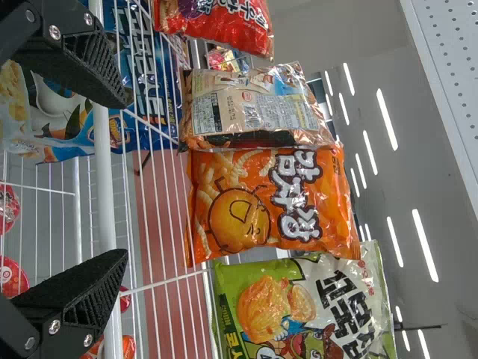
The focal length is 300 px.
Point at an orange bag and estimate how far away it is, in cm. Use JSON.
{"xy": [282, 198], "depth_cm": 36.7}
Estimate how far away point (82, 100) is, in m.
0.426
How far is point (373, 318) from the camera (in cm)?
36.9
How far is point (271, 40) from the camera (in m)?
0.482
